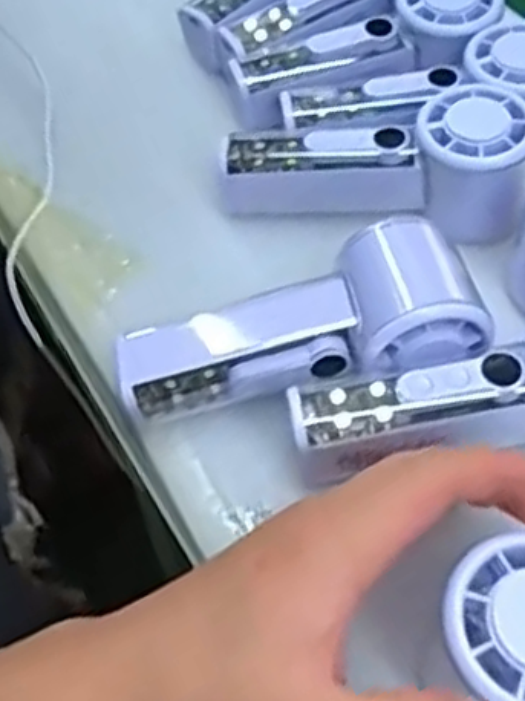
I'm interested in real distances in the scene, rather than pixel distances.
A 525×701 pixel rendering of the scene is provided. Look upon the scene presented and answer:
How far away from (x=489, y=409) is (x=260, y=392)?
0.095m

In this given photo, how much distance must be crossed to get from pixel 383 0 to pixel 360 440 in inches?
11.23

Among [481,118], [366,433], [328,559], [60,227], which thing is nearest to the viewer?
[328,559]

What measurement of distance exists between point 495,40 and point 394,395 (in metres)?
0.214

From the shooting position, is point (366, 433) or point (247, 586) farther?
point (366, 433)

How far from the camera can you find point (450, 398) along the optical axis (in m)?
0.378

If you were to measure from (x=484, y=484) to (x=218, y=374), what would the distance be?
13.3cm

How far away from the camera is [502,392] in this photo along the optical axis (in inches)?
14.79

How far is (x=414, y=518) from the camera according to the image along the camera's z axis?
32.1cm

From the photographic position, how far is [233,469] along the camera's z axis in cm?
40.9

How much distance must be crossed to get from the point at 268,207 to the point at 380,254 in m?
0.086

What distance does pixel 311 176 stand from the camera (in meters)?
0.467

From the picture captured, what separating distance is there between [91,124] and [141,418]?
0.490 meters

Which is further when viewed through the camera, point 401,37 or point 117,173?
point 117,173

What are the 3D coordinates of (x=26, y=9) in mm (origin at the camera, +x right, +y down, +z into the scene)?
(-186, -268, 747)

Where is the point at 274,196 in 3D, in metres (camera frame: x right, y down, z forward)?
(0.006, -0.077, 0.477)

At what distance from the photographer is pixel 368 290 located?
1.394 feet

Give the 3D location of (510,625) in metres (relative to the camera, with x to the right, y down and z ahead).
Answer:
(0.078, 0.084, 0.310)

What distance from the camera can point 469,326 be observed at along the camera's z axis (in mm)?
396

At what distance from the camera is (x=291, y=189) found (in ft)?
1.551

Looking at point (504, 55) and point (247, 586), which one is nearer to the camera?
point (247, 586)

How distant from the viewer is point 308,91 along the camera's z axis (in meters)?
0.501

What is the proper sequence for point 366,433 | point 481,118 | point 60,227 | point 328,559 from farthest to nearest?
1. point 60,227
2. point 481,118
3. point 366,433
4. point 328,559
